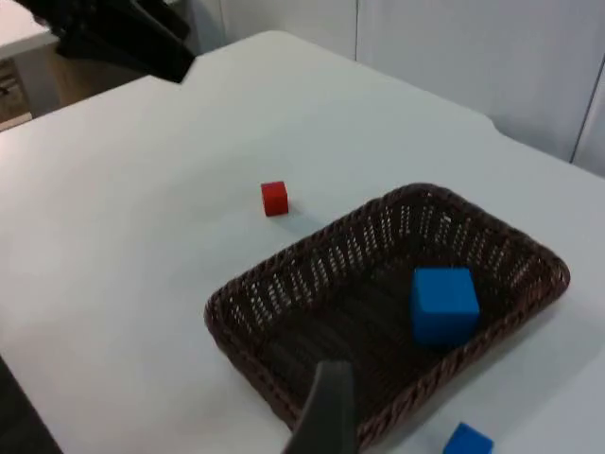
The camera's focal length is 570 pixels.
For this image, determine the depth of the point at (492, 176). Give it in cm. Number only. 74.3
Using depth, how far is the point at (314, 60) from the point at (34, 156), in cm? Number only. 48.7
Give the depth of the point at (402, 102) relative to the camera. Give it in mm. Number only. 893
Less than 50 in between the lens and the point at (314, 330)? yep
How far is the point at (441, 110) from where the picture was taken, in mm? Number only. 872
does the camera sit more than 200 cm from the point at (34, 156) nope
